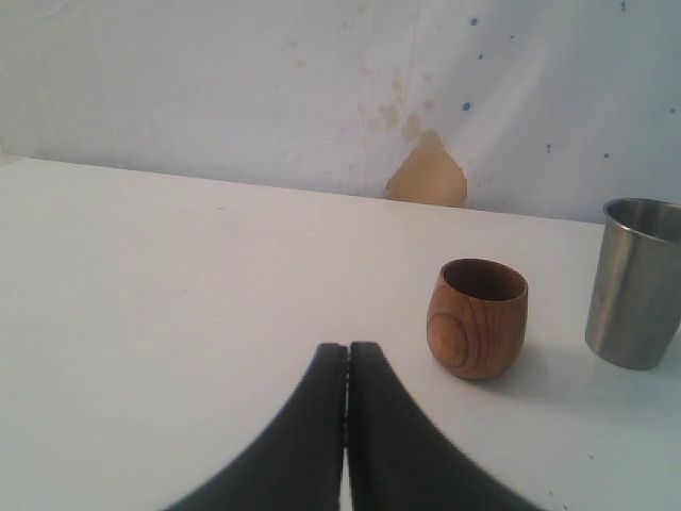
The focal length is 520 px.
The wooden cup located at <479, 302> has a width of 2 inches.
